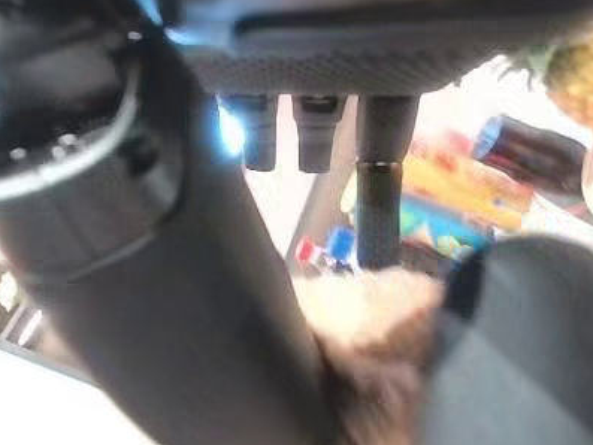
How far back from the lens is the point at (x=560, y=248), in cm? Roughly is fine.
Approximately 6 cm.
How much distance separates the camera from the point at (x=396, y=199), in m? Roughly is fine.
Around 0.14 m.
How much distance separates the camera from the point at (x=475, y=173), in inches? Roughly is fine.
It's roughly 21 in from the lens.
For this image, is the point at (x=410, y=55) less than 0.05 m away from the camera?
no
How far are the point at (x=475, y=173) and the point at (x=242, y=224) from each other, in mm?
Around 513 mm.
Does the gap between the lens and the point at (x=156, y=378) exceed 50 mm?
yes
